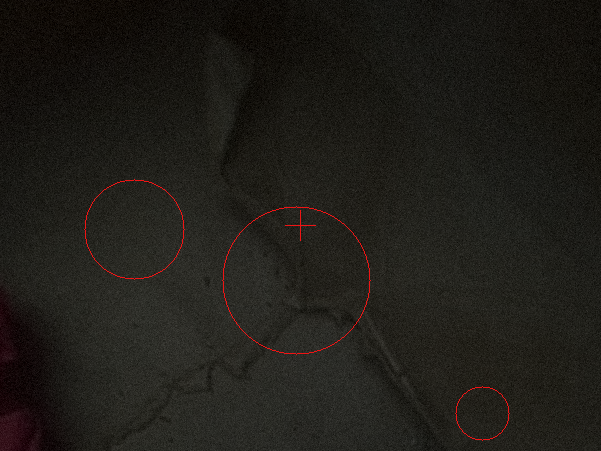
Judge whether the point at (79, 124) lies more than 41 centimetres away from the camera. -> no
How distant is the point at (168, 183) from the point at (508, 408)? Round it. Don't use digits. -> ten centimetres
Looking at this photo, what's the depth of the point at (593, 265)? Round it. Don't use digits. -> nineteen centimetres
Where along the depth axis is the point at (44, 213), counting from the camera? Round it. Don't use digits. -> eighteen centimetres
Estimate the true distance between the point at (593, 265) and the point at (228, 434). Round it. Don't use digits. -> ten centimetres
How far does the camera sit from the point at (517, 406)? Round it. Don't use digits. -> seventeen centimetres
